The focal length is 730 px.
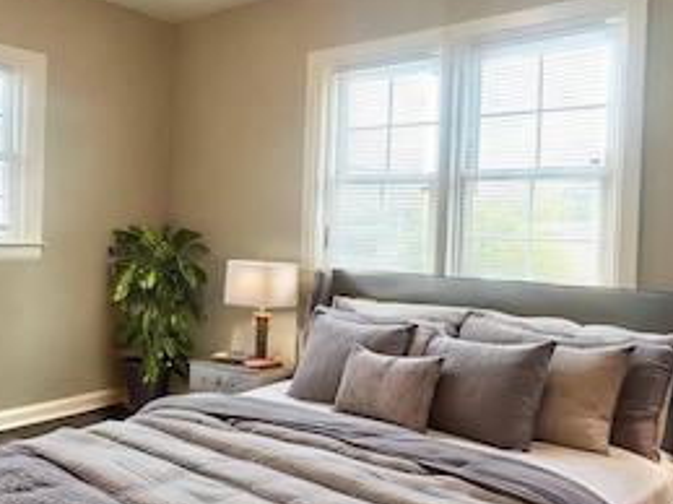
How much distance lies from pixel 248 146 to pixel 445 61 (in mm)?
1568

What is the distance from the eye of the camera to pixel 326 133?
4503 mm

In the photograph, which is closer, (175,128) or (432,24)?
(432,24)

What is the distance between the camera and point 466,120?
3.89 m

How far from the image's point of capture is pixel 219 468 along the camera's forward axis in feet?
7.26

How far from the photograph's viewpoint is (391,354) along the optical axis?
10.4 ft

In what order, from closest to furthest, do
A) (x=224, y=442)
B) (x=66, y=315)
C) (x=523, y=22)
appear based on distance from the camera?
(x=224, y=442) → (x=523, y=22) → (x=66, y=315)

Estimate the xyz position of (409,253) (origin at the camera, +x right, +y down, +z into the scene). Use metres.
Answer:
(0.41, 0.00, 4.14)

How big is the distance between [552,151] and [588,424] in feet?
4.73

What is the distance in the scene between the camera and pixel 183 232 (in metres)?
5.15

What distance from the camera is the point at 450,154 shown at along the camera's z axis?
12.9 ft

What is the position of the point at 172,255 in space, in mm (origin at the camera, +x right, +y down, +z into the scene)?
(-1151, 20, 5063)

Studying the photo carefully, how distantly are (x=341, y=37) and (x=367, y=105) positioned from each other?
0.45 m

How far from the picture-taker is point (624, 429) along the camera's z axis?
108 inches

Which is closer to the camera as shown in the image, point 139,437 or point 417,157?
point 139,437

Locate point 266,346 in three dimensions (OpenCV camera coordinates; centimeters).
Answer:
(-45, 59, 460)

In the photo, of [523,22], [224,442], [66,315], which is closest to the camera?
[224,442]

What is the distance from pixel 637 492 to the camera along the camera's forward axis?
238 centimetres

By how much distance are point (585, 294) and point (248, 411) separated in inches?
62.5

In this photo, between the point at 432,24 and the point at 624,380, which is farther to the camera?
the point at 432,24

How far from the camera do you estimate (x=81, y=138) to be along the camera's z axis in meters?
4.85

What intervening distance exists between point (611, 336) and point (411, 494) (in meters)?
1.36

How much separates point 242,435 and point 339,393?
63 centimetres
